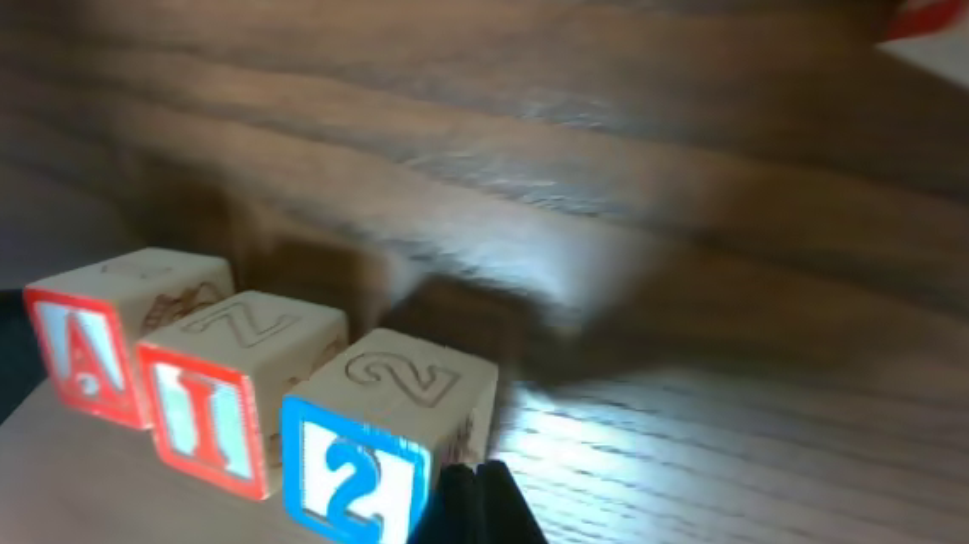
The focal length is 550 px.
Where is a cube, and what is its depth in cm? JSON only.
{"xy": [225, 359], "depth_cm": 10.0}
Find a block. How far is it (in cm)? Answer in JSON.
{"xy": [388, 415], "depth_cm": 9.1}
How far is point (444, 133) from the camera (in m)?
0.099
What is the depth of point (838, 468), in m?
0.091
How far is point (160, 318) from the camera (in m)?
0.116
